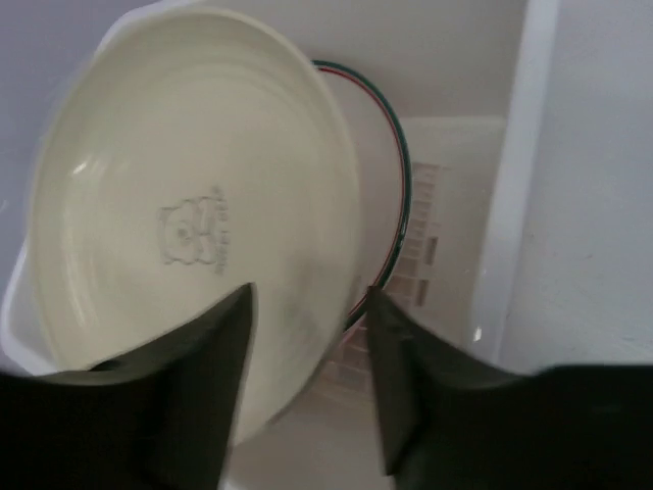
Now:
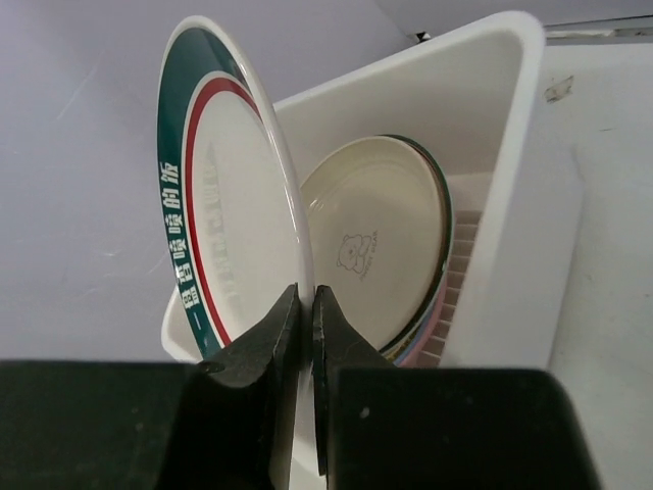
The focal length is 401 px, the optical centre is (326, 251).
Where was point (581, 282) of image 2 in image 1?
[522, 244]
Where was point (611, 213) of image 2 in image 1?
[552, 171]
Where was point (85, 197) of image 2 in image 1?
out of view
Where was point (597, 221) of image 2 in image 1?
[537, 178]
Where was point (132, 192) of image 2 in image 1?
out of view
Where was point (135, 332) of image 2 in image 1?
out of view
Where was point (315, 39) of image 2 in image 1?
out of view
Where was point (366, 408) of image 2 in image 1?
on the gripper
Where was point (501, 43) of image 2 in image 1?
out of view
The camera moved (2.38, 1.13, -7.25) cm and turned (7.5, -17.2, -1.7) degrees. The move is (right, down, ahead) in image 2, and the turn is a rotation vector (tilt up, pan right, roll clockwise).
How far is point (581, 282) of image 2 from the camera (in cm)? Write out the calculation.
In image 1: (522, 244)
Lens distortion: small
Without the rotation = (522, 244) rotated by (-7.5, 17.2, 1.7) degrees = (705, 311)
Shift in x = 705 - 581 = 124 px
Pixels from centre = 705 - 326 = 379 px
Depth = (focal length × move right - pixels from centre × move ahead) / shift = (401 × 2.38 - 379 × (-7.25)) / 124 = (954.38 - (-2747.75)) / 124 = 3702.13 / 124 = 29.9 cm
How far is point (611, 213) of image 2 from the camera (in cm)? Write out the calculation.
In image 1: (552, 171)
Lens distortion: small
Without the rotation = (552, 171) rotated by (-7.5, 17.2, 1.7) degrees = (745, 221)
Shift in x = 745 - 611 = 134 px
Pixels from centre = 745 - 326 = 419 px
Depth = (focal length × move right - pixels from centre × move ahead) / shift = (401 × 2.38 - 419 × (-7.25)) / 134 = (954.38 - (-3037.75)) / 134 = 3992.13 / 134 = 29.8 cm
